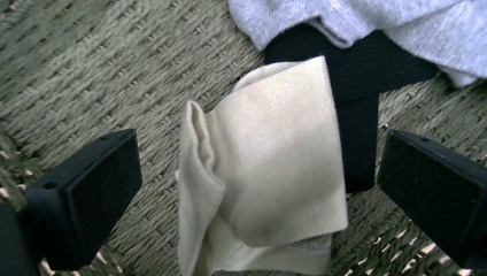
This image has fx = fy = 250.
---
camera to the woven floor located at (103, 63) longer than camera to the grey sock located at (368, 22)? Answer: Yep.
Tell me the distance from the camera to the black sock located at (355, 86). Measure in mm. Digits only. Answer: 140
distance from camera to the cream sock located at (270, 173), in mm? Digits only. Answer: 122
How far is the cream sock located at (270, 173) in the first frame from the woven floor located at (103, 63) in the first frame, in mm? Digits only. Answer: 123
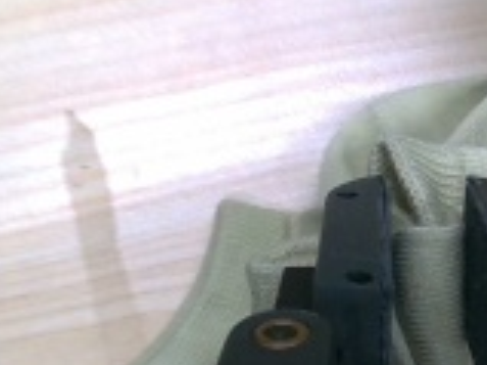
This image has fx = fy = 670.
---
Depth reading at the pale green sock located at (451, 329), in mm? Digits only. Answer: 104
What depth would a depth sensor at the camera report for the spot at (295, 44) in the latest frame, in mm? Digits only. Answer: 187
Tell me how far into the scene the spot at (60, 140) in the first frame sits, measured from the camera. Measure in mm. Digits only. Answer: 156
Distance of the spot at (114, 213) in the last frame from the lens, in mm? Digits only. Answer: 181
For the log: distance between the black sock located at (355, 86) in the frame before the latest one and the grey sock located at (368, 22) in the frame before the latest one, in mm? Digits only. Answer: 35
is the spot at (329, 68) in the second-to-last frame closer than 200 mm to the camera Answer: Yep.
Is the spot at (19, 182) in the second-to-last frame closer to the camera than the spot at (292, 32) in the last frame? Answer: Yep.
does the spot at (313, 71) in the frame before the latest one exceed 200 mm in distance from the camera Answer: Nope.
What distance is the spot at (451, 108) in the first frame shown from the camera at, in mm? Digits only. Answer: 155
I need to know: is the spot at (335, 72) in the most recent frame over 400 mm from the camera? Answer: Nope.
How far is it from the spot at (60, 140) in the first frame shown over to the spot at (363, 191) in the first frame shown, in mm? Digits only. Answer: 195
